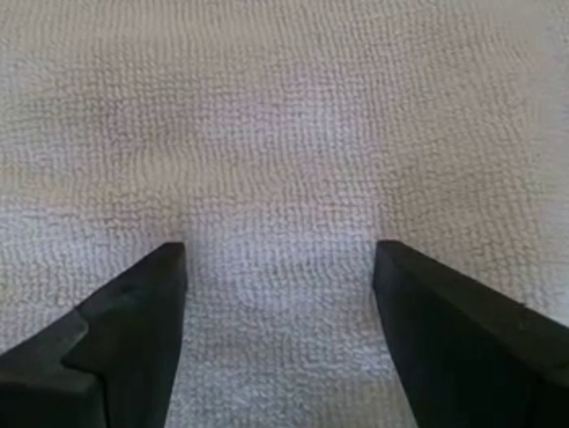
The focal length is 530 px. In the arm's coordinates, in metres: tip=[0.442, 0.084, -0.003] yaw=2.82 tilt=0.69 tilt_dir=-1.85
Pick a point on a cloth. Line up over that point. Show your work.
Cloth: pixel (62, 78)
Where the gripper would land: (281, 273)
Error right in the image ~ -0.048 m
Error up in the image ~ 0.043 m
Image right, in the arm's axes = (cos(yaw), sin(yaw)) = (cos(2.82), sin(2.82)) = (-0.949, 0.316)
Image up, in the arm's axes = (-sin(yaw), cos(yaw)) = (-0.316, -0.949)
Move = error right * image right + error up * image up = -0.048 * (-0.949, 0.316) + 0.043 * (-0.316, -0.949) = (0.032, -0.056) m
Target = tip + move = (0.442, 0.084) + (0.032, -0.056) = (0.474, 0.028) m
Distance to move = sqrt(0.032**2 + (-0.056)**2) = 0.064 m
Lined up to begin with (within 0.02 m)? 0.064 >= 0.02, so no
